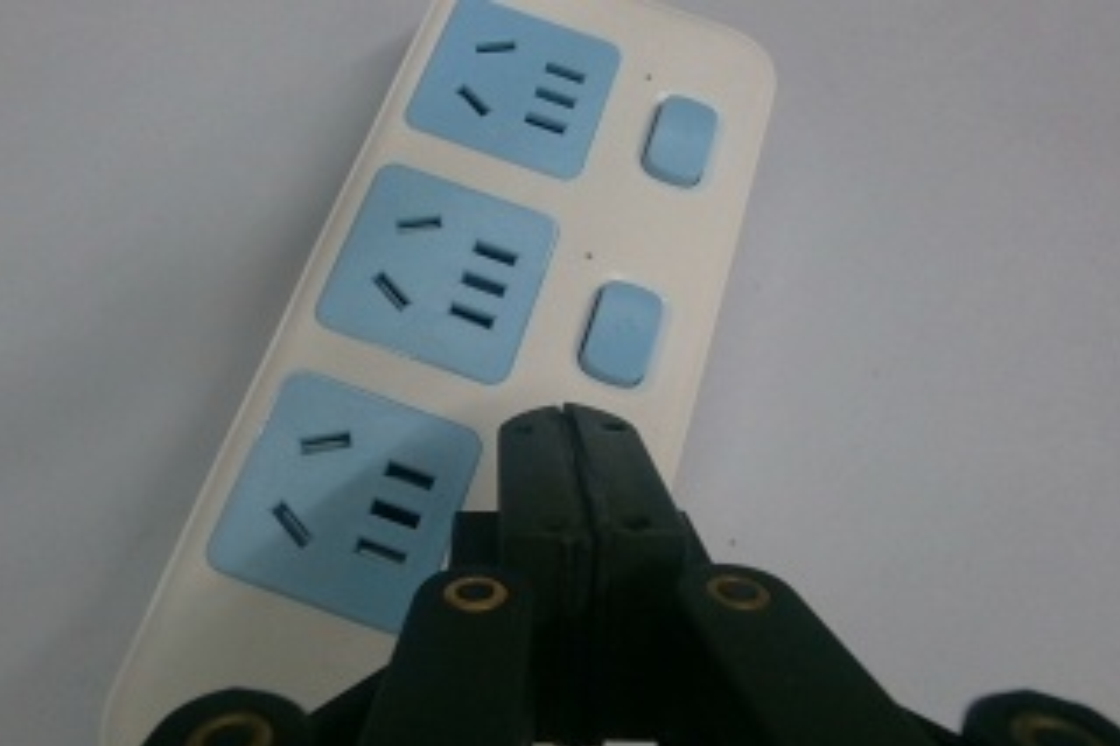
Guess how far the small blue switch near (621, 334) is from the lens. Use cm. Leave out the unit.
13.2
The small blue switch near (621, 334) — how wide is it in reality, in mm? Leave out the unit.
12
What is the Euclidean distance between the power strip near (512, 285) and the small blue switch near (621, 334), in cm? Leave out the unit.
2.1
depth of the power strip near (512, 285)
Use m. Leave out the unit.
0.133
